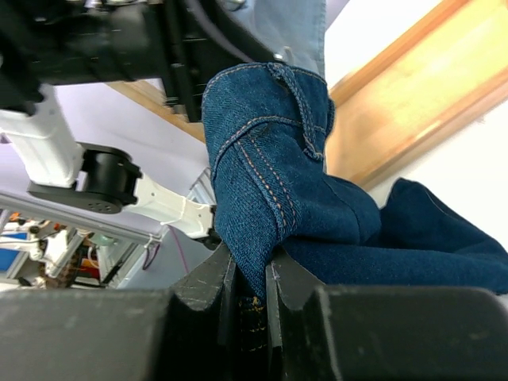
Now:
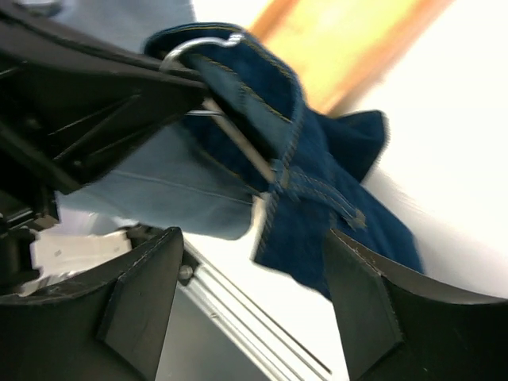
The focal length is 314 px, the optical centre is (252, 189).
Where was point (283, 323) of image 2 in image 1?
hidden
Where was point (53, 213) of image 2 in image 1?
moved
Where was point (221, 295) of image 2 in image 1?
hidden
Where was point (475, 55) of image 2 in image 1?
out of view
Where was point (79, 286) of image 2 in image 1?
on the gripper
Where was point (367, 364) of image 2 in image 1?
on the gripper
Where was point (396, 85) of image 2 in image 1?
[497, 124]
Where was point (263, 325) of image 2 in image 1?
hidden
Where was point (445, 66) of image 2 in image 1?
out of view
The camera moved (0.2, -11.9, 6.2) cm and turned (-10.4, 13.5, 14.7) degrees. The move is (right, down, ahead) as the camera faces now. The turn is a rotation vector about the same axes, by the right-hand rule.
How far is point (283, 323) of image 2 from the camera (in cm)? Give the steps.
In image 1: hidden, so can't triangulate
Estimated depth ≈ 55.1 cm
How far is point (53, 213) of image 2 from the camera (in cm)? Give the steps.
In image 1: it moved, so can't triangulate
Estimated depth ≈ 14.0 cm
